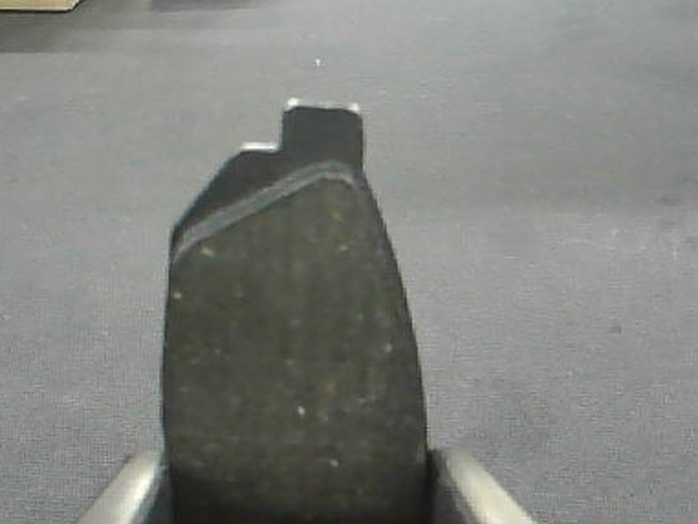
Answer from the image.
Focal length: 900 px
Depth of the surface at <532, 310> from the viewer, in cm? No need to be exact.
53 centimetres.
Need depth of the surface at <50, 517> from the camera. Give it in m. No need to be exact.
0.41 metres.
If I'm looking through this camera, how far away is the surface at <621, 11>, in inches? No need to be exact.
36 inches.
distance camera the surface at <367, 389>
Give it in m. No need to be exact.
0.12 metres.
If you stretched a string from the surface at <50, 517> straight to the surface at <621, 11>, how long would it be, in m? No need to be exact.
0.75 metres.
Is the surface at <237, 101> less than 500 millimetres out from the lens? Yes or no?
No.
